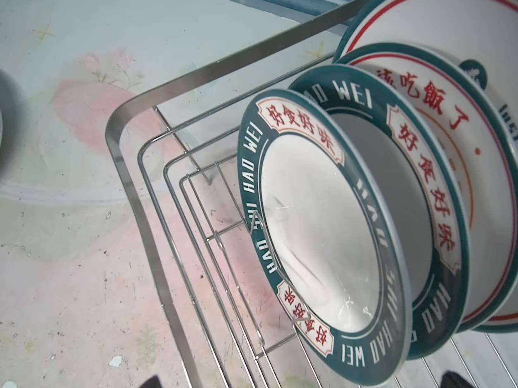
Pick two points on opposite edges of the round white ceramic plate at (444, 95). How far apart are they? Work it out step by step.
Real span ≈ 12.7 cm
Edge pixels: (399, 43), (510, 291)
Span in pixels = sqrt((510 - 399)^2 + (291 - 43)^2) = 272 px
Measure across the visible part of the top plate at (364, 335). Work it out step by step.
Real span ≈ 16.3 cm
Edge pixels: (266, 91), (382, 383)
Span in pixels = sqrt((382 - 266)^2 + (383 - 91)^2) = 314 px
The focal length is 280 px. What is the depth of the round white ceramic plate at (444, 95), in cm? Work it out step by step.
Depth = focal length * real span / span in pixels = 280 * 12.7 / 272 = 13.1 cm
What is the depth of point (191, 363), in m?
0.27
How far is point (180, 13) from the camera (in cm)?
34.5
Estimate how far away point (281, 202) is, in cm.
20.3
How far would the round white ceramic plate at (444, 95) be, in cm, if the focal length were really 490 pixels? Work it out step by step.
Depth = focal length * real span / span in pixels = 490 * 12.7 / 272 = 22.9 cm
